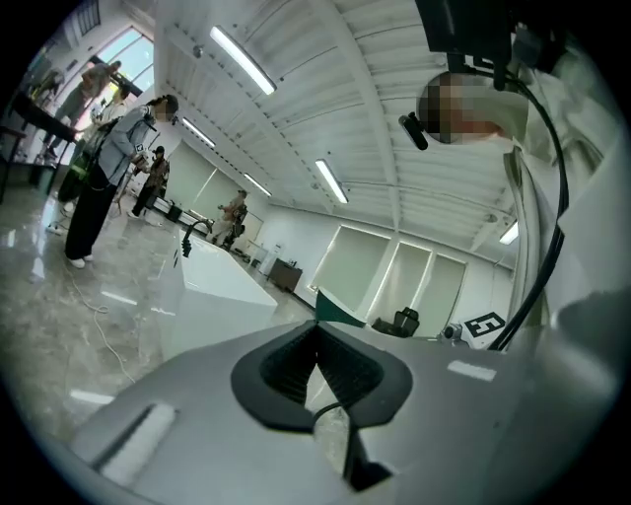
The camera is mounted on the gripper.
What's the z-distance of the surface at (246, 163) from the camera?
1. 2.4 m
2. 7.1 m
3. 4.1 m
3
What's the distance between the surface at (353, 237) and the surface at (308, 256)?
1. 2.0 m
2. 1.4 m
2
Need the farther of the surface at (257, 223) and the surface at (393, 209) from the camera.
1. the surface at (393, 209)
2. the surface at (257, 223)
2
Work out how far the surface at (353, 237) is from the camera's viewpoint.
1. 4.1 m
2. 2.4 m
1
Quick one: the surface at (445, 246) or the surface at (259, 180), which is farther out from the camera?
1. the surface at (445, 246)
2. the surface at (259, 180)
2
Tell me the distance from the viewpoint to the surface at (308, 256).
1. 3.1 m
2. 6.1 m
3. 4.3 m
3
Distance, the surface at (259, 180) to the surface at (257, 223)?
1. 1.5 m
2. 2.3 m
1
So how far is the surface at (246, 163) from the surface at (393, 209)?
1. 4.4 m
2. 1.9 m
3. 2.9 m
1
